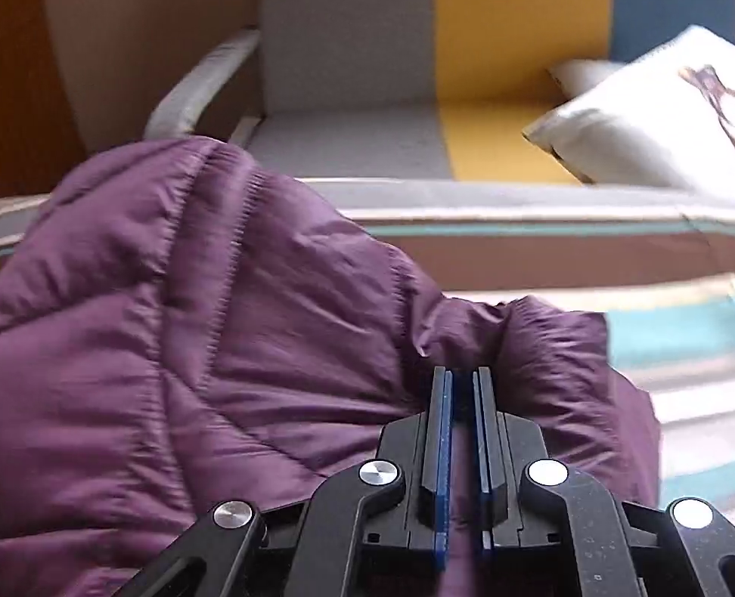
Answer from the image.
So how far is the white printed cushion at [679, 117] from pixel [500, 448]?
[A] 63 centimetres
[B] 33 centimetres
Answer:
A
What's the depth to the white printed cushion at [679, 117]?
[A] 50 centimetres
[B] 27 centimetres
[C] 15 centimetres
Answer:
A
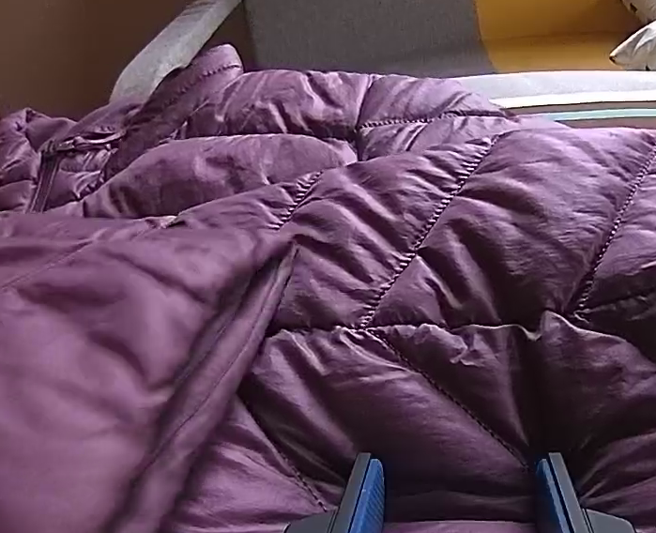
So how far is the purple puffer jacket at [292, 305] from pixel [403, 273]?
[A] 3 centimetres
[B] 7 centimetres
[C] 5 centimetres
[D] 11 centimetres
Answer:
A
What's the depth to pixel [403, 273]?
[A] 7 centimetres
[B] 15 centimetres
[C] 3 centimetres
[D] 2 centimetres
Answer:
B
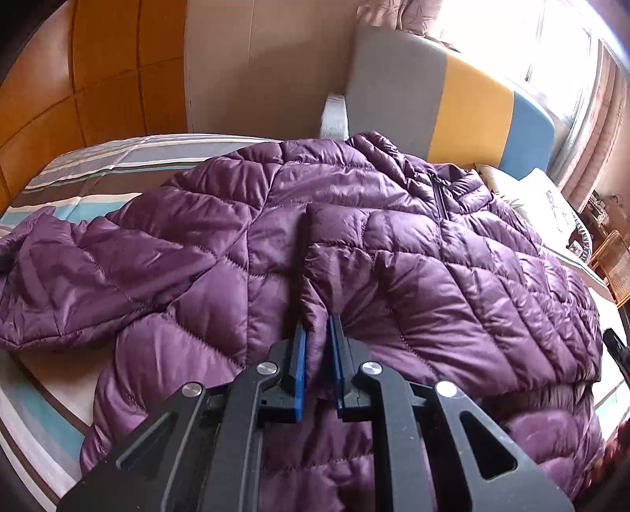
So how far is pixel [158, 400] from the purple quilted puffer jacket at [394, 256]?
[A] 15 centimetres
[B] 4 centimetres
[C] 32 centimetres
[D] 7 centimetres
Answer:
A
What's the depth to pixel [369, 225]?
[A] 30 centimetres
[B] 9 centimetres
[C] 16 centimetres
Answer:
C
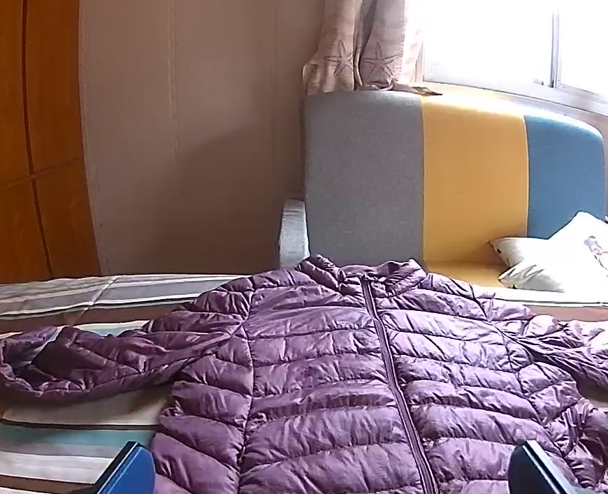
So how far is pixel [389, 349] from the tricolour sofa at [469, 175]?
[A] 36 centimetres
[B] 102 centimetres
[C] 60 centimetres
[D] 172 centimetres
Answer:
B
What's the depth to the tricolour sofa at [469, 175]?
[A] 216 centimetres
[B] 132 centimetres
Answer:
B
